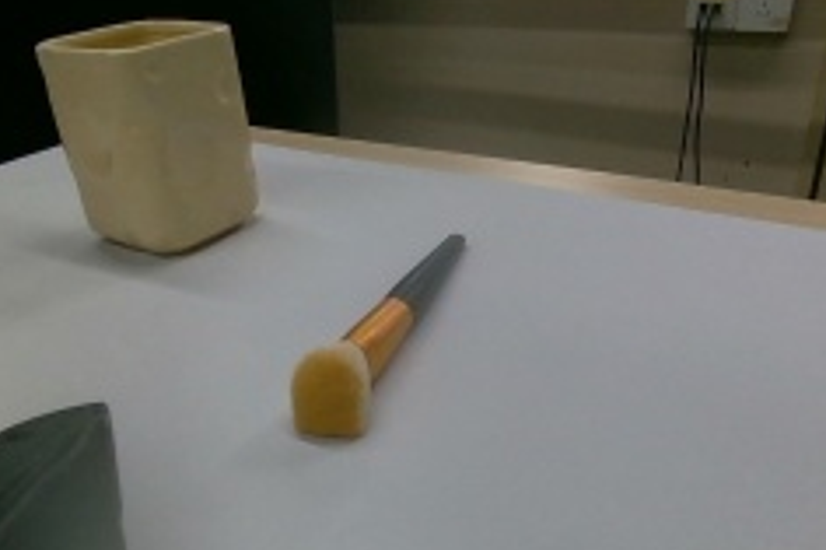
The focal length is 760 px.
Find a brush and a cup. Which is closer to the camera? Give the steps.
Brush: pixel (334, 376), depth ≈ 26.5 cm
Cup: pixel (138, 75), depth ≈ 36.4 cm
Compare the depths: 26.5 < 36.4
Answer: brush
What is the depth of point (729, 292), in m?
0.343
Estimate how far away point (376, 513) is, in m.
0.237
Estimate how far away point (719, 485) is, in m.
0.238
